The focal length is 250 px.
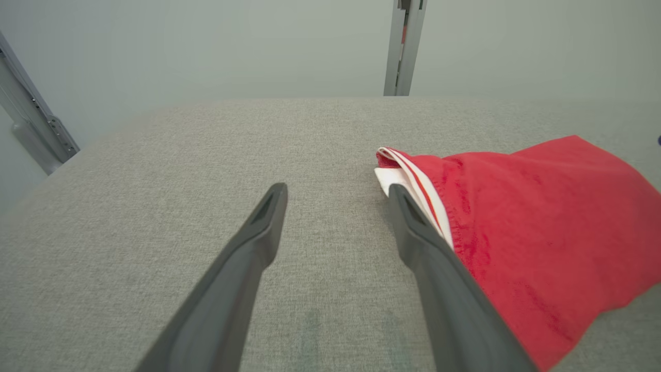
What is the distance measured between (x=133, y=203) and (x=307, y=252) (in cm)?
17.2

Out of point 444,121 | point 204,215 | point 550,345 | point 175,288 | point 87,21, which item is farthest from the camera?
point 87,21

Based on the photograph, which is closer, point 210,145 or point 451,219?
point 451,219

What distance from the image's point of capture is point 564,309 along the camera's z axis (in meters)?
0.14

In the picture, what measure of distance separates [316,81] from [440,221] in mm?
603

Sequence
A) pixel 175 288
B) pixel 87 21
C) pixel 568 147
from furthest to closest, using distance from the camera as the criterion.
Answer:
pixel 87 21 > pixel 568 147 > pixel 175 288

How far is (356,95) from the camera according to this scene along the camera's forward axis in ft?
2.35

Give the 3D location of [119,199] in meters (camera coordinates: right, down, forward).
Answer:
(-0.203, 0.022, 0.231)

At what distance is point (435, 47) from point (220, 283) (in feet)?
2.46

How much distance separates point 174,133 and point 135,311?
239 millimetres

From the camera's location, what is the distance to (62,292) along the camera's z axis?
0.16 m

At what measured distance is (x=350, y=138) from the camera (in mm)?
299

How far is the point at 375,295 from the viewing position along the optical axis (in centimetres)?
16.3

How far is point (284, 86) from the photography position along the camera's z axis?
693 mm

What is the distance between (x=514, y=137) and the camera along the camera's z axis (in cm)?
29.6

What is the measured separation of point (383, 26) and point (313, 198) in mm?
567

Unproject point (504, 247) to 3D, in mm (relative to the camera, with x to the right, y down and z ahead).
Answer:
(119, 50, 170)

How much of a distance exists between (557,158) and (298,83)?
0.60 m

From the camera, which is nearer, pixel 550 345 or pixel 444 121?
pixel 550 345

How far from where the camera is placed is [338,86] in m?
0.70

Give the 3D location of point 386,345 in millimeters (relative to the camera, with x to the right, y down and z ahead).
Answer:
(32, 100, 144)

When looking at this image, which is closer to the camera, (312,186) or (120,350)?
(120,350)

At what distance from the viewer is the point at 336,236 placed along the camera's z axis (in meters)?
0.20
